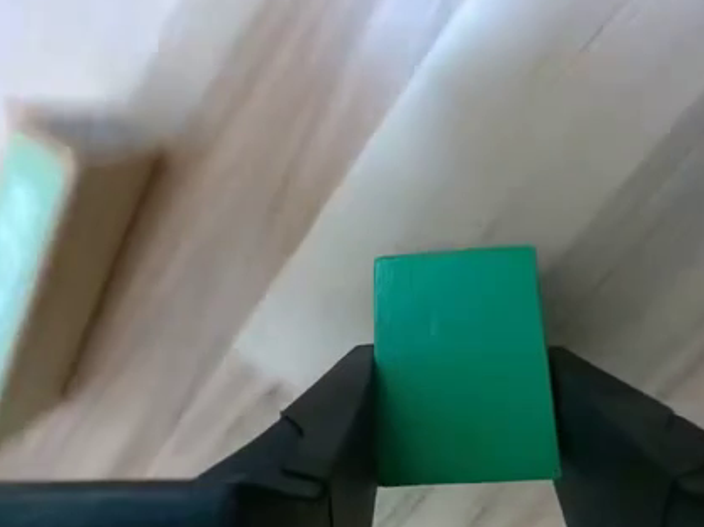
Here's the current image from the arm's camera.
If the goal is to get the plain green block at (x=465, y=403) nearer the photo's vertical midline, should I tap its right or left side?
Right

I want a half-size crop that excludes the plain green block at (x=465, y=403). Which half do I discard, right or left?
Right

